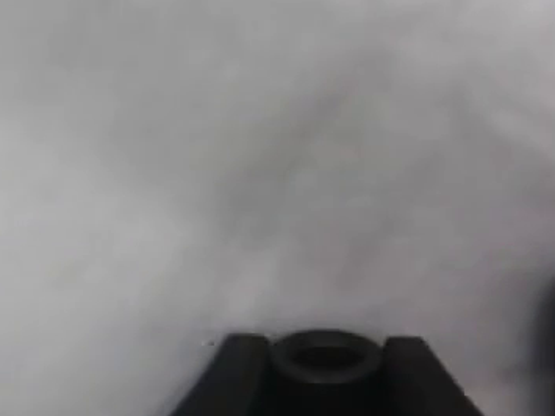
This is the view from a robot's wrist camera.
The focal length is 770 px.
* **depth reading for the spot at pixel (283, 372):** 0.107 m.
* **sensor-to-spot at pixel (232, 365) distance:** 0.105 m.
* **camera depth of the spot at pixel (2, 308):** 0.113 m.
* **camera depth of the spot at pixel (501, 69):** 0.118 m.
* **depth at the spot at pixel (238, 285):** 0.118 m.
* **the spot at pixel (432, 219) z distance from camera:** 0.122 m.
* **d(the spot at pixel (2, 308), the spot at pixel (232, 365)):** 0.034 m.
